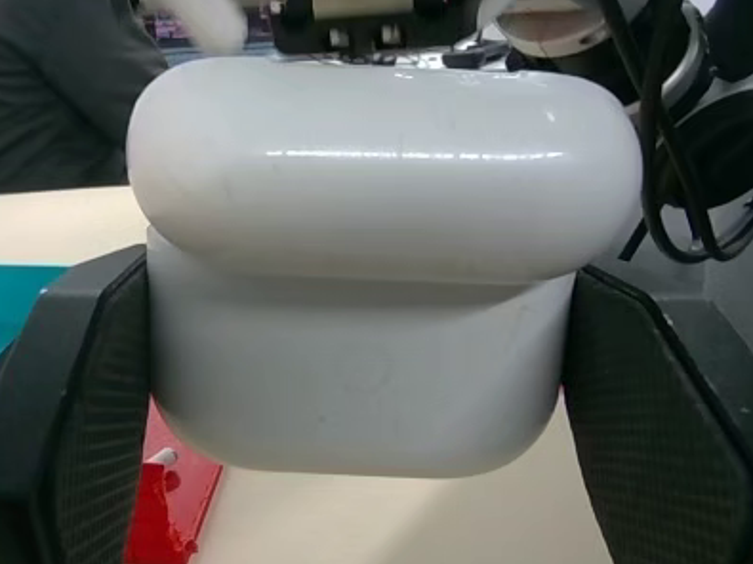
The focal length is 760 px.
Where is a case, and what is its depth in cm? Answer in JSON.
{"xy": [382, 260], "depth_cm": 7.6}
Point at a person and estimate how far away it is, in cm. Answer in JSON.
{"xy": [56, 50], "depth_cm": 92.5}
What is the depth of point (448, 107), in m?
0.078
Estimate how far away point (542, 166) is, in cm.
7.4
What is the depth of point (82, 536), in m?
0.066
